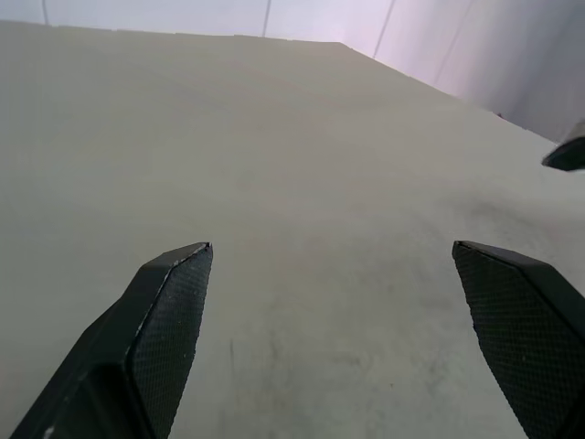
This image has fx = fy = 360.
Looking through the camera, the surface at (356,337) is about 212 millimetres away.
Of the surface at (245,398) and the surface at (456,262), the more distant from the viewpoint is the surface at (245,398).
From the surface at (456,262) to the surface at (248,26) it is 816 millimetres.
The surface at (346,35) and the surface at (245,398) sit about 937 millimetres from each other.
The range from the camera to the surface at (253,413) is 164 millimetres.
Checking the surface at (522,287) against the surface at (346,35), the one with less depth is the surface at (522,287).
